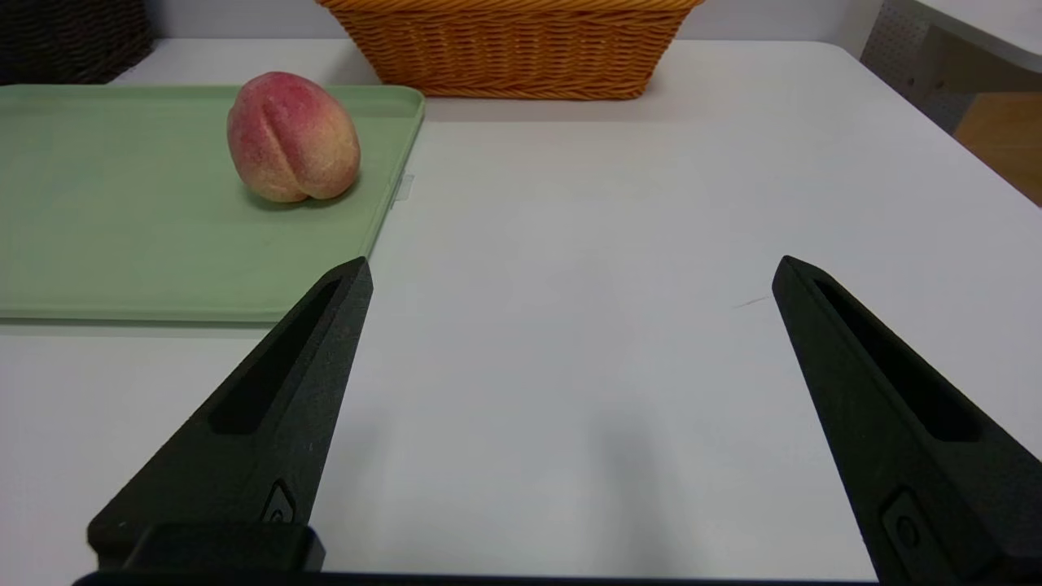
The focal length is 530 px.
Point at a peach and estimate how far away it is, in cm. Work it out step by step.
Position in the image: (293, 137)
Edges: (227, 137), (357, 137)
Size in the image = 357 - 227 = 130 px
True size: about 7.0 cm
Distance = focal length * true size / size in the image = 530 * 7.0 / 130 = 28.5 cm
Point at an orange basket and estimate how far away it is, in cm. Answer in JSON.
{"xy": [509, 49], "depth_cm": 41.0}
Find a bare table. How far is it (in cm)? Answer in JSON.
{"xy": [610, 245], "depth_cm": 30.2}
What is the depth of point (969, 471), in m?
0.066
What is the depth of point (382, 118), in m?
0.418
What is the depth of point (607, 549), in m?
0.179
